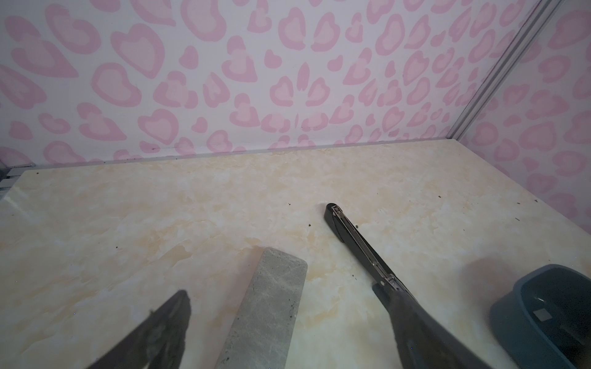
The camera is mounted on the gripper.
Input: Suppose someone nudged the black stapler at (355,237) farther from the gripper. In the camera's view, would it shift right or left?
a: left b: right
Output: b
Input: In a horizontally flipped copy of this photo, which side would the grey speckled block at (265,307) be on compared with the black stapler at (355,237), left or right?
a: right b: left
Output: a
